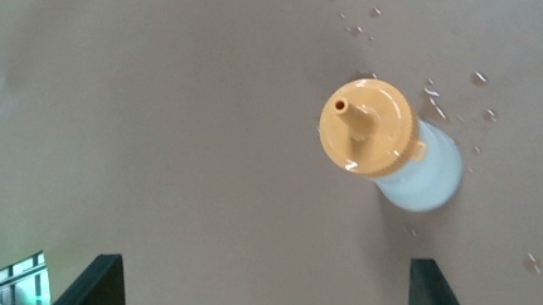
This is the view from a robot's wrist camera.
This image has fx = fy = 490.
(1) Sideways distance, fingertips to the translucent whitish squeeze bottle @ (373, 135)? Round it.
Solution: right by 5 cm
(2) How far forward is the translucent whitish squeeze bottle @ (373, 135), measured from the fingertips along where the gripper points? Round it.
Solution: 10 cm
